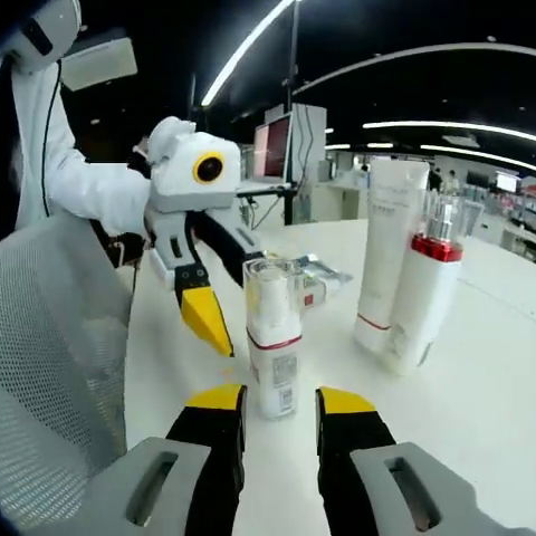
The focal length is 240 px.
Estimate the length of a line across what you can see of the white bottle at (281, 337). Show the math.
Physical size ≈ 3.0 cm
Edges: (248, 339), (301, 337)
Size in the image = √((301 - 248)² + (339 - 337)²) = 53 px
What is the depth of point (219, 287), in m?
0.368
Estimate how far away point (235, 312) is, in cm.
30.4
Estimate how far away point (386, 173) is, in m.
0.176
